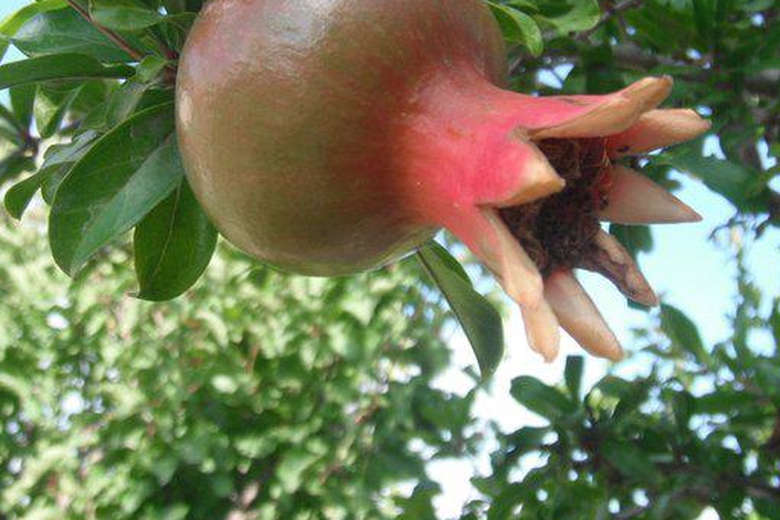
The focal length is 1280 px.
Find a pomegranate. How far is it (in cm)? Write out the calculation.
Location: (409, 134)
Edges: (190, 34), (693, 217)
Span in pixels = sqrt((693 - 190)^2 + (217 - 34)^2) = 535 px
True span: about 10.0 cm
Distance = focal length * true span / span in pixels = 1280 * 10.0 / 535 = 23.9 cm
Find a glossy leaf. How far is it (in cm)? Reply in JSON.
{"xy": [22, 77], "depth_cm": 26.5}
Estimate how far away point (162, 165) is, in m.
0.266
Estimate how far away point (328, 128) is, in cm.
23.1
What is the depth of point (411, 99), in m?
0.238
